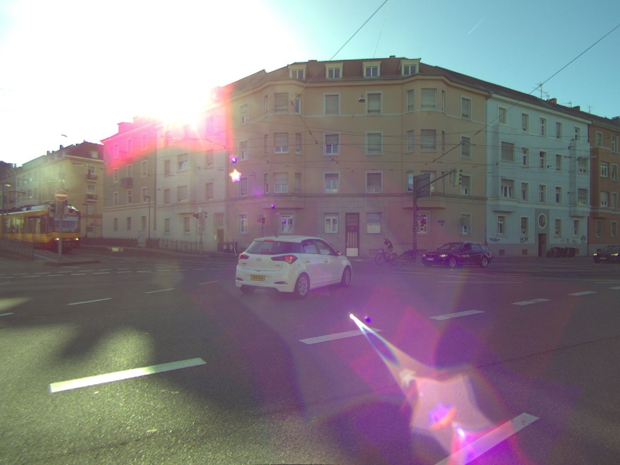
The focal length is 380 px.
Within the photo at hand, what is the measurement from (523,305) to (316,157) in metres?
27.4

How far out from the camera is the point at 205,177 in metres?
39.8

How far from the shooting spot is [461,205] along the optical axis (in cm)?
3501

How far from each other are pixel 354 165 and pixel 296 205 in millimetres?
6170

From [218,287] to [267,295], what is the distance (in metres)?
1.61

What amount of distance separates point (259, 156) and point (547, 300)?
95.3 feet

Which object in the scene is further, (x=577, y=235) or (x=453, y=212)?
(x=577, y=235)

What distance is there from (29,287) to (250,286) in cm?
545

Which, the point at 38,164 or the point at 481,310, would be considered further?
the point at 38,164

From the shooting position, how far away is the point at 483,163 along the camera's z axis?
120 feet

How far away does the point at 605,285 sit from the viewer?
1203 centimetres

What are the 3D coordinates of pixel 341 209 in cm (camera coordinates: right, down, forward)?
(275, -196, 3381)

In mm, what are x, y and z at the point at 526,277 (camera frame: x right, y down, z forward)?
(7545, 1515, 13557)

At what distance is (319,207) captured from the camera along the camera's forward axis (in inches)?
1337

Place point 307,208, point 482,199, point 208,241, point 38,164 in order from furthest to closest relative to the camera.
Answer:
point 38,164 > point 208,241 > point 482,199 > point 307,208

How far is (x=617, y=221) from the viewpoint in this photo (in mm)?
49419

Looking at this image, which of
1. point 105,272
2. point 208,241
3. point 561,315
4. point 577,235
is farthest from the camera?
point 577,235

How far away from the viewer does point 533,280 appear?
12.8 metres

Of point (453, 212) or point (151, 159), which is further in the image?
point (151, 159)

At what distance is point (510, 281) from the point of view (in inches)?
486

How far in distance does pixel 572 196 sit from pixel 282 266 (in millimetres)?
45796

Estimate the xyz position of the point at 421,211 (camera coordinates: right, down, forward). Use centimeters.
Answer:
(1079, -197, 3749)

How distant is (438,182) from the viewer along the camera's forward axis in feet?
108
